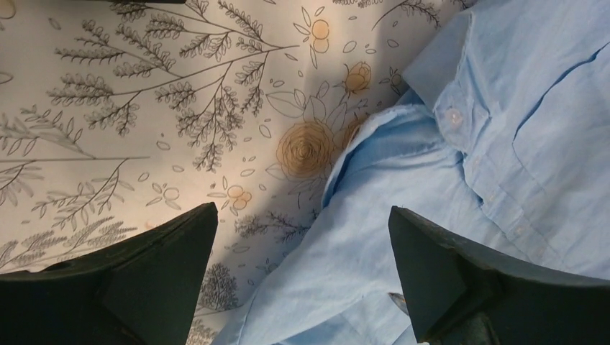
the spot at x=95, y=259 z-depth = 8.2 cm
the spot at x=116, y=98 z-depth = 14.8 cm
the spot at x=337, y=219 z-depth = 17.7 cm
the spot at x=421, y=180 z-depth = 19.7 cm
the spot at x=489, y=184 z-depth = 27.8 cm
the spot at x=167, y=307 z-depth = 10.0 cm
